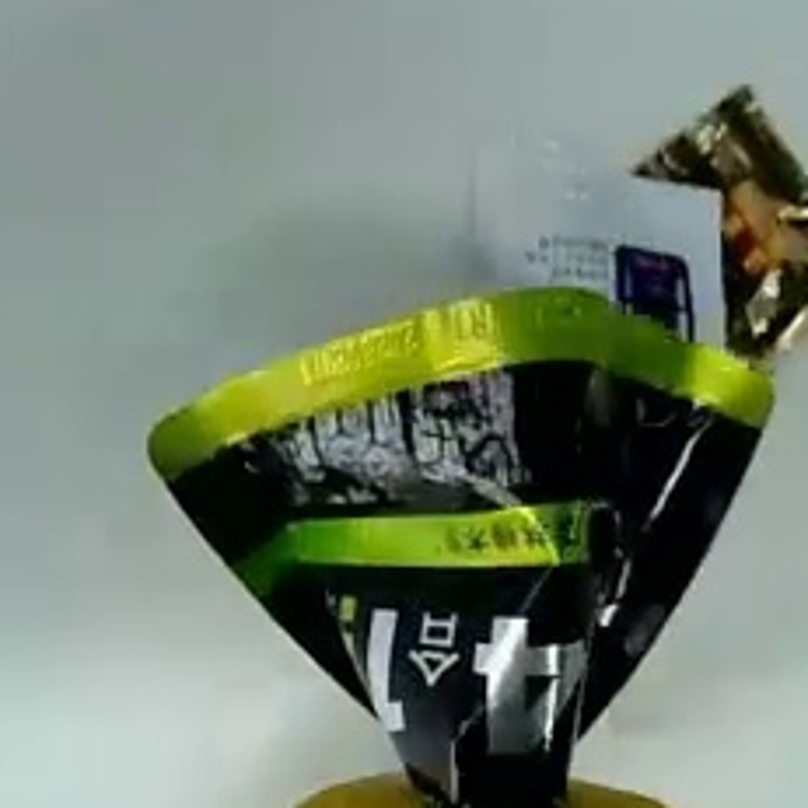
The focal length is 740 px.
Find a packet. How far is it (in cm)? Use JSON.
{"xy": [466, 494], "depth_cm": 8.7}
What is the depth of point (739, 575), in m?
0.19
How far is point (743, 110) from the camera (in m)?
0.18
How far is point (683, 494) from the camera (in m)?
0.10
